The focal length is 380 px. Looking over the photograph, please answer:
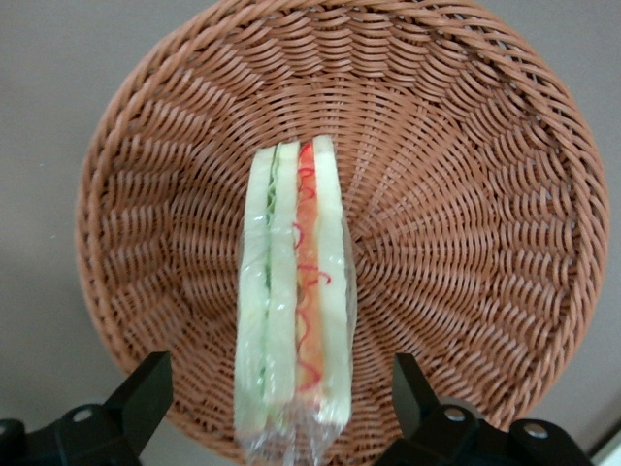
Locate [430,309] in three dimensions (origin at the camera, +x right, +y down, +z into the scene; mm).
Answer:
(79, 48, 254)

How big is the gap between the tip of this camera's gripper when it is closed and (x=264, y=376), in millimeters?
14

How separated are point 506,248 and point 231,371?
0.673 ft

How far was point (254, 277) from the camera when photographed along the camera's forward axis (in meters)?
0.174

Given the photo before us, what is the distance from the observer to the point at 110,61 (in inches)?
9.38

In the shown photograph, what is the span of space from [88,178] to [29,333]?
168 mm

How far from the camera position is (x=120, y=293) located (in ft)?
0.750

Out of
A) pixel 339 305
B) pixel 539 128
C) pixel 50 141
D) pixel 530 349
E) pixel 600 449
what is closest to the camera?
pixel 339 305

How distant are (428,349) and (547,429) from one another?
17.3 centimetres

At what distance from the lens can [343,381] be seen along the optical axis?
0.155m

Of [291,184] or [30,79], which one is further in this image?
[30,79]

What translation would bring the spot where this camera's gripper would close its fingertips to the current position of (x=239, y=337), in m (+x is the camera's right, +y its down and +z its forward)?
(-0.020, -0.009, 0.000)

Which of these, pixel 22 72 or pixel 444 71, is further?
pixel 22 72

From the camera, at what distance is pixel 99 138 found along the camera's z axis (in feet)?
0.645

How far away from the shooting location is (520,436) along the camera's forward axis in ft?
0.308

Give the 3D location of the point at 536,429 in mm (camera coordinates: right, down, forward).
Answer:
(56, 48, 95)

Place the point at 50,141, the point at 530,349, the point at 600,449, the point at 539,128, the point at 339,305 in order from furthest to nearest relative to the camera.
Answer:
the point at 600,449
the point at 50,141
the point at 530,349
the point at 539,128
the point at 339,305

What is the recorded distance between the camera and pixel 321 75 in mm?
224

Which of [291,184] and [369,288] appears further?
[369,288]

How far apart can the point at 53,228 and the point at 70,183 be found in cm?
3.6

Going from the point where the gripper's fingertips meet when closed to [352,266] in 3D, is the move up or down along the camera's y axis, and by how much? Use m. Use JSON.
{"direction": "up", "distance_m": 0.037}

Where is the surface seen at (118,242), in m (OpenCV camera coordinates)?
(-0.116, 0.002, 0.224)

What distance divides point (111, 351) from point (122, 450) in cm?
16.6

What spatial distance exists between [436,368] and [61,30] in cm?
33.1

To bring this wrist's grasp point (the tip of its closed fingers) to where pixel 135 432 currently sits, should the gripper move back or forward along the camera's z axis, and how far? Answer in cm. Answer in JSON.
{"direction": "back", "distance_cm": 4.6}

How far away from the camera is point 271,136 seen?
0.763 ft

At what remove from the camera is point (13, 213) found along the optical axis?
0.265m
